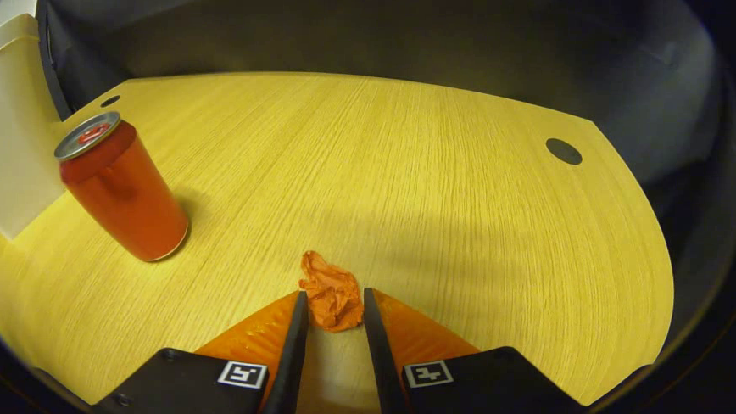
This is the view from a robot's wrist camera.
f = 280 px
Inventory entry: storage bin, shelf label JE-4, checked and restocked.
Question: At what distance from the camera does the upright red pop can seen at <121, 191> appear, in centimetres? Tell me briefly.
Answer: 10.1 centimeters.

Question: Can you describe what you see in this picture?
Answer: A red can stands on a light wood-grain table, and a crumpled orange piece of material lies between my two gripper fingers.

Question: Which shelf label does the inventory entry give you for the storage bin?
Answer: The shelf label for the storage bin is JE-4.

Question: How far off is the crumpled orange paper seen at <331, 299> from whoever took this picture, in centimetres? Answer in a sentence.
Answer: It's about 14.0 centimeters away.

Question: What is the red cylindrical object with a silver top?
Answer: It is a drink can.

Question: What is the distance between the upright red pop can seen at <121, 191> and the pale wooden bench seen at <405, 144>, measured point to point, in centimetres? Answer in a sentence.
Answer: It's about 24.0 centimeters.

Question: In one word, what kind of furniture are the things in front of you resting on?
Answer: Table

